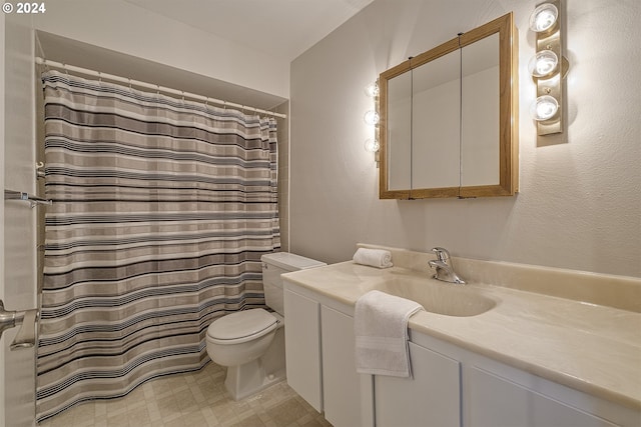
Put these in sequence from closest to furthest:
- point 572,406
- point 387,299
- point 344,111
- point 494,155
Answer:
1. point 572,406
2. point 387,299
3. point 494,155
4. point 344,111

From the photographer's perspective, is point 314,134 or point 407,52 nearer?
point 407,52

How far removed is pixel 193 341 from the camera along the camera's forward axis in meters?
1.88

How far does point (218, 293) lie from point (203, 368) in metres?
0.53

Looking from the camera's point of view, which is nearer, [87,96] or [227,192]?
[87,96]

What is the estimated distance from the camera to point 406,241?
1.42 meters

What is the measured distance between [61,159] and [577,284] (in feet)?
8.01

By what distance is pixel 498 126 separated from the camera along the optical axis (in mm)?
1069

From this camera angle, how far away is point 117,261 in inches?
63.9

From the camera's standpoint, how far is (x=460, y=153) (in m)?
1.20

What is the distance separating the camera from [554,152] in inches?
38.0

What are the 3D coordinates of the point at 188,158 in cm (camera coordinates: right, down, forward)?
(-93, -39, 187)

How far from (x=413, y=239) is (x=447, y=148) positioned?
480 mm

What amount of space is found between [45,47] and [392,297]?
232cm

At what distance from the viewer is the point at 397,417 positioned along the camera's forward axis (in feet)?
2.82

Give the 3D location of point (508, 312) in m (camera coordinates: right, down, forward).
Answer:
(0.59, 0.31, 0.83)

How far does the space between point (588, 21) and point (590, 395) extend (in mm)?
1137

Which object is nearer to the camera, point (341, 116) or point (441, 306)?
point (441, 306)

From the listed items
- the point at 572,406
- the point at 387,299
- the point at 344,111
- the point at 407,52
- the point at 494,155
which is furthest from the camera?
the point at 344,111

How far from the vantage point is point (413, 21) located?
1.37 meters

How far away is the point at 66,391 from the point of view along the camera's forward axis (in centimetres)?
150

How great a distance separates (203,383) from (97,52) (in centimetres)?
217

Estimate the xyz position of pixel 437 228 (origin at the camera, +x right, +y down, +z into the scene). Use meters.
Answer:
(0.57, 0.07, 1.30)
